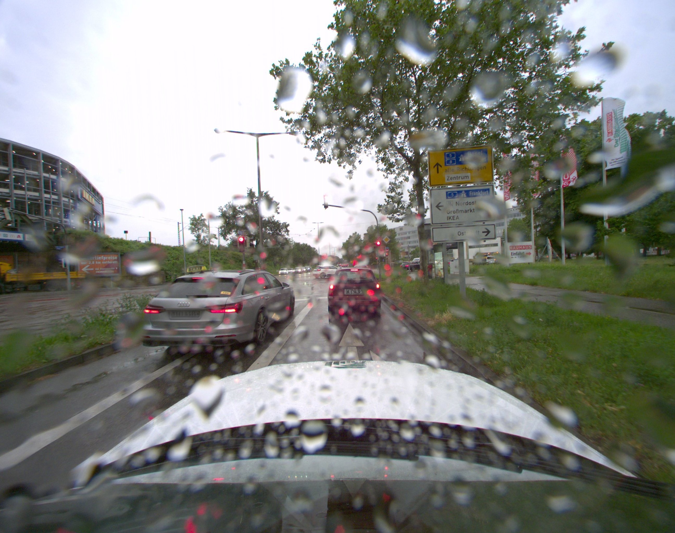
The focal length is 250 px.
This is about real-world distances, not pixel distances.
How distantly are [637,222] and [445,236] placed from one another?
6.78m

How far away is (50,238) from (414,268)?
41.1m

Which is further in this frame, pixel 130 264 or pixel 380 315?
pixel 130 264

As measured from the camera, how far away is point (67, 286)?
77.7ft

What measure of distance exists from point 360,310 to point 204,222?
49.3m

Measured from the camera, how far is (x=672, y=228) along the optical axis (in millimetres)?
7683

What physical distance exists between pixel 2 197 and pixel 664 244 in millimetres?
90706

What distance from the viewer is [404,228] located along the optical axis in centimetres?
831

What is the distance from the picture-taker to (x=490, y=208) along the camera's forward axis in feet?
25.6

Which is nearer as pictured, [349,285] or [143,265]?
[349,285]

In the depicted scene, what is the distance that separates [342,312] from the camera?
7616 mm

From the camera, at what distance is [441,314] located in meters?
6.45

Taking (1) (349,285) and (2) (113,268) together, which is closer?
(1) (349,285)

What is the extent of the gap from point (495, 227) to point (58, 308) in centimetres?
2053

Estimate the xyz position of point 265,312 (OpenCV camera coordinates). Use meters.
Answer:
(-1.63, 1.00, 5.40)

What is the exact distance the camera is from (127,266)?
1267 inches

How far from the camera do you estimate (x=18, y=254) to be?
27.2m

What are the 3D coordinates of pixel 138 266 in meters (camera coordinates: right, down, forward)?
(-26.47, 0.26, 32.80)

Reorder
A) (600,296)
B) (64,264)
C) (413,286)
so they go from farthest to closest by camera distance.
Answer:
(64,264), (413,286), (600,296)

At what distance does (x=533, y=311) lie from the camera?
223 inches

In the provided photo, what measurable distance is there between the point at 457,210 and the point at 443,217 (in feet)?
1.48

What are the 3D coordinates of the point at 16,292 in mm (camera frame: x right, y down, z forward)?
(-30233, 2497, 23428)

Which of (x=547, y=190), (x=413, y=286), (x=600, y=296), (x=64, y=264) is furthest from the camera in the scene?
(x=64, y=264)
